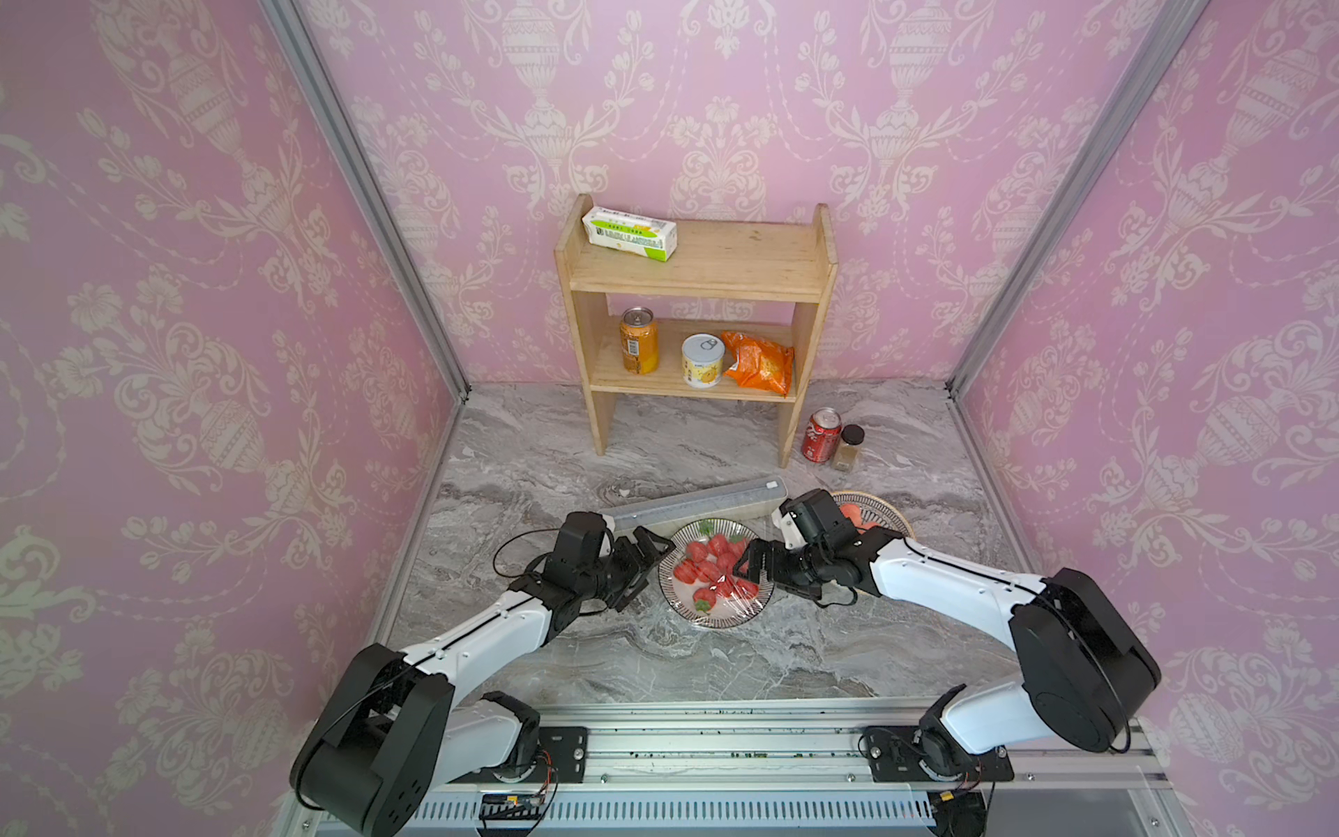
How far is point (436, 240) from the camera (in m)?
0.981
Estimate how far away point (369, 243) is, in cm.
92.1
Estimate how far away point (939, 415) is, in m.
1.179
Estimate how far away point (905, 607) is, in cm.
89.2
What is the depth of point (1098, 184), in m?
0.858
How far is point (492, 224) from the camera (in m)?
0.957
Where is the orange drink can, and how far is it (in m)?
(639, 326), 0.874 m
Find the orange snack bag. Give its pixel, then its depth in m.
(759, 363), 0.903 m
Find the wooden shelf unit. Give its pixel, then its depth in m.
(796, 266), 0.802 m
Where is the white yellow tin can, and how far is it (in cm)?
(702, 354), 90.4 cm
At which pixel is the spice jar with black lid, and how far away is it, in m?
(853, 434), 1.011 m
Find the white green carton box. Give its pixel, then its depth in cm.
(655, 236), 77.6 cm
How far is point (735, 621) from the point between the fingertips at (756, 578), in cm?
7.9
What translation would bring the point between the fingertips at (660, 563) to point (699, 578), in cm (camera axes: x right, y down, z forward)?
6.8, 3.4, 3.3
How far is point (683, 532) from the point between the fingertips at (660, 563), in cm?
9.7
